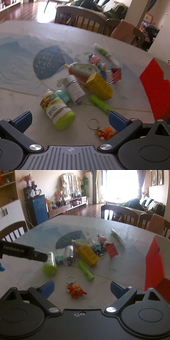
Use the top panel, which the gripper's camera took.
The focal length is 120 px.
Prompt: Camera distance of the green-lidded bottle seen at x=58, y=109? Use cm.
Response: Approximately 22.1 centimetres

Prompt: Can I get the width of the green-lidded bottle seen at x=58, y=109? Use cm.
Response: Approximately 4.2 centimetres

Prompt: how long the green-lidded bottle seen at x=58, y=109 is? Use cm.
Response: Approximately 7.9 centimetres

